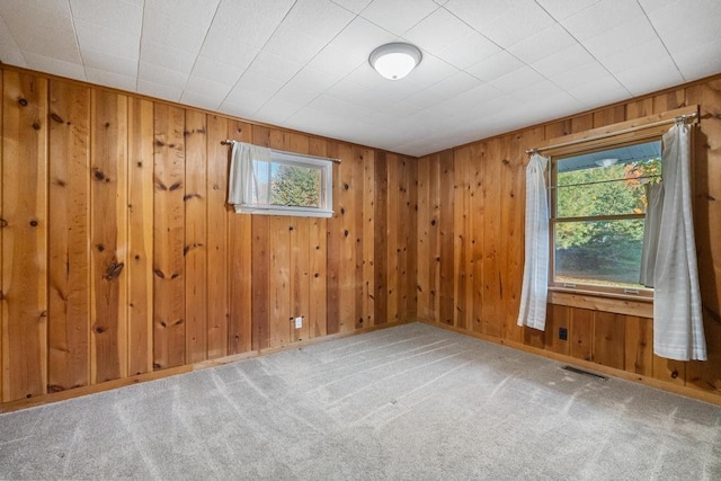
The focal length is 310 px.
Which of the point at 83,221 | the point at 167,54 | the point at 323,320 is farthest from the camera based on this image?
the point at 323,320

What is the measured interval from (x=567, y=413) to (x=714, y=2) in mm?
2441

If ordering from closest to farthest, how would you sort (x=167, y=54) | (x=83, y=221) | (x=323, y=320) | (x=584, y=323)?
(x=167, y=54)
(x=83, y=221)
(x=584, y=323)
(x=323, y=320)

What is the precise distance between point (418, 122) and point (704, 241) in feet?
8.03

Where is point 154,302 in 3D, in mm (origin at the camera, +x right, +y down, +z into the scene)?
(-1740, 525, 2654)

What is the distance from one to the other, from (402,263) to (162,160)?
307 centimetres

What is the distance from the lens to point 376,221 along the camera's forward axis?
4164 millimetres

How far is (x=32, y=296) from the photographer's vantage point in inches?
86.7

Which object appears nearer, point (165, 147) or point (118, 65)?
point (118, 65)

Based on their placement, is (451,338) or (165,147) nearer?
(165,147)

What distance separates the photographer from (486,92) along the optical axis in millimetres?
2520

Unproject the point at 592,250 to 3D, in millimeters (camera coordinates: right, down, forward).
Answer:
(2170, 95, 2939)

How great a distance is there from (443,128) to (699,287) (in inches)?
96.6

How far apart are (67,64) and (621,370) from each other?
4837 millimetres

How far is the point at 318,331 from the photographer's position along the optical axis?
360 cm

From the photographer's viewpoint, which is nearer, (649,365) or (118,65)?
(118,65)

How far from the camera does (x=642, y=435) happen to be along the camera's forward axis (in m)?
1.89

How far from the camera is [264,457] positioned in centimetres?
168

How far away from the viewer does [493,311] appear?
3611mm

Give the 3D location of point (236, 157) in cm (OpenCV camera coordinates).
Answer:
(-119, -80, 300)

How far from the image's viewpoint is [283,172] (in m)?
3.39

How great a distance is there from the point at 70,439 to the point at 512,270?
12.6 ft

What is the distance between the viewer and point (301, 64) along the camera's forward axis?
213 cm
